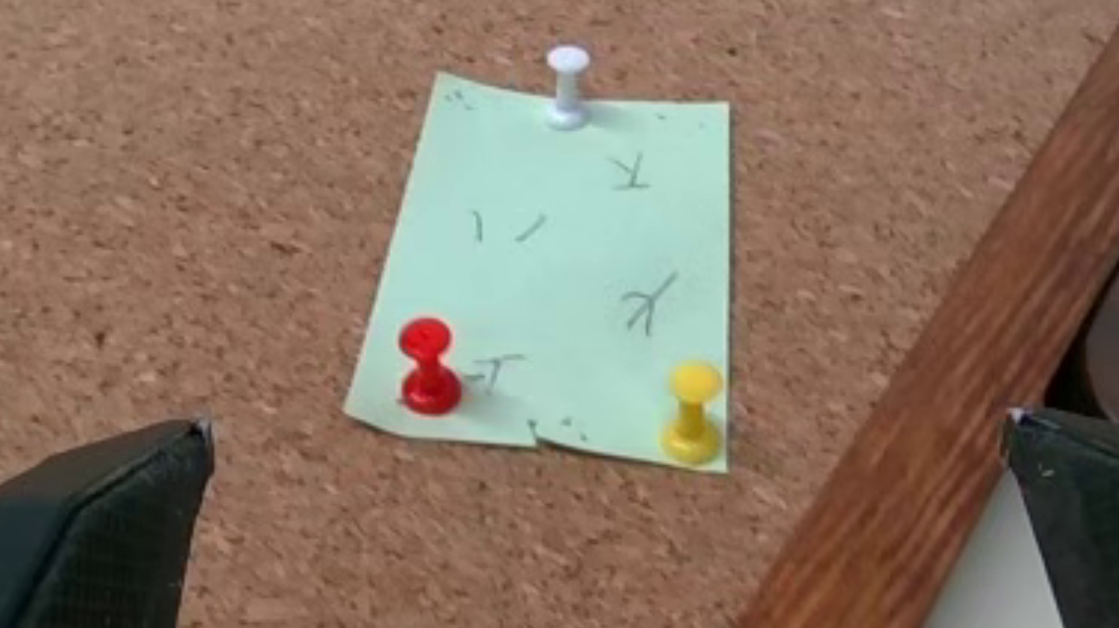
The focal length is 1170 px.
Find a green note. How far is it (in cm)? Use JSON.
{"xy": [552, 266], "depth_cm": 17.4}
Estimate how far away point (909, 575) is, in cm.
13.9
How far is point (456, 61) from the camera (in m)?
0.208
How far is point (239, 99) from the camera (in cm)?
19.9
